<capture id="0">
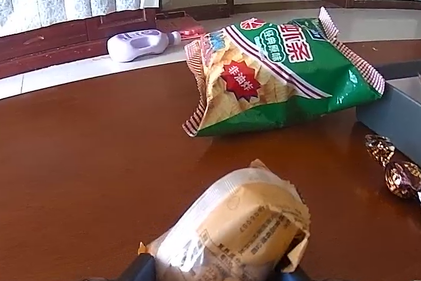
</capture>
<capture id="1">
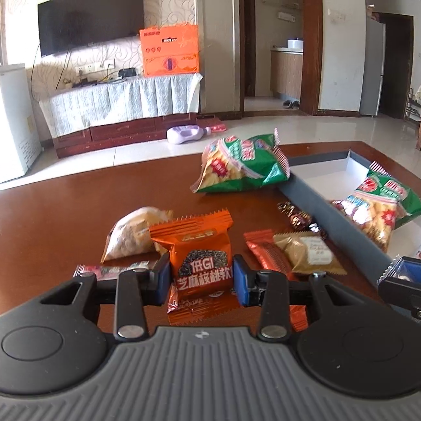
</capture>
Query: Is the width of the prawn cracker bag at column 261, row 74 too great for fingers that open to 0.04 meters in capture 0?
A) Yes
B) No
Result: A
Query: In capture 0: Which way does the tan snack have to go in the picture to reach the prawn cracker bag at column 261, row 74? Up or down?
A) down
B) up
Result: B
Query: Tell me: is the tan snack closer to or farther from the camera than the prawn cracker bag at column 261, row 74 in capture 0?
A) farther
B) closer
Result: B
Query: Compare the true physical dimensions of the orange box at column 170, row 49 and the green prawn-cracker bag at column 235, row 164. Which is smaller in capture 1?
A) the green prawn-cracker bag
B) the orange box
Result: A
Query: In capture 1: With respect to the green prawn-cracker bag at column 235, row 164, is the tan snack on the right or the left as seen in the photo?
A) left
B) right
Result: A
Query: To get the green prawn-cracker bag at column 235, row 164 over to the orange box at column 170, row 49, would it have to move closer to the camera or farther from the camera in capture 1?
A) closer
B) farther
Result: B
